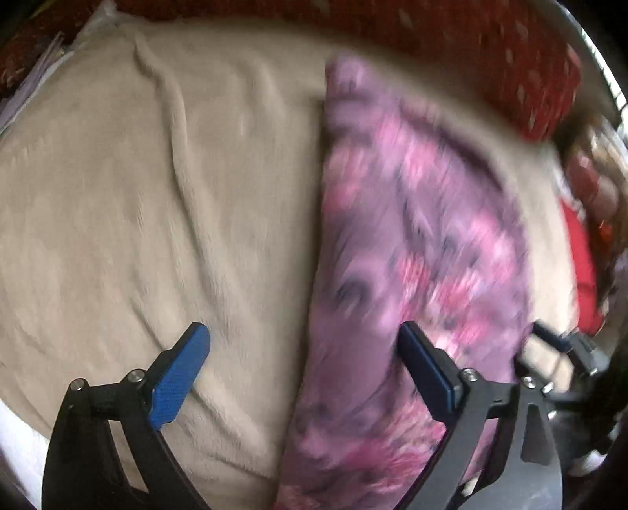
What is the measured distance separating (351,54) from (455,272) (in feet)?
0.835

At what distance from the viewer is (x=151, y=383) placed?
0.060 meters

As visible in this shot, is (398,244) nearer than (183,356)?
No

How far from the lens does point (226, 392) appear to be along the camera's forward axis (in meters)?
0.099

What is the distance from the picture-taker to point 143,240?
0.111 metres

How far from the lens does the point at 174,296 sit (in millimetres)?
107

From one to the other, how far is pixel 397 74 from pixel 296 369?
0.299 metres

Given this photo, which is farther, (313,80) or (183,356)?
(313,80)

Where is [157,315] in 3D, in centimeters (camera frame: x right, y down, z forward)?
(-7.7, 2.9, 10.2)

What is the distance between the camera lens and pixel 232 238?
12.0cm

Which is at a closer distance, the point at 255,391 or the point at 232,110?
the point at 255,391

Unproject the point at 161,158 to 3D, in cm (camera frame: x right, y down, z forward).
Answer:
(-9.6, -6.4, 12.6)

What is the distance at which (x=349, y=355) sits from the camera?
98 millimetres

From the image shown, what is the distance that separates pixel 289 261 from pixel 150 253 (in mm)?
77

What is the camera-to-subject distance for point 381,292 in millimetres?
106

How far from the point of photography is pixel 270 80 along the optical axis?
0.519 feet

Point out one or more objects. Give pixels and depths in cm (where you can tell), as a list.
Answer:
- red patterned cushion (491, 51)
- beige blanket (157, 196): 11.9 cm

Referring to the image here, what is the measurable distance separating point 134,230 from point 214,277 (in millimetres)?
59
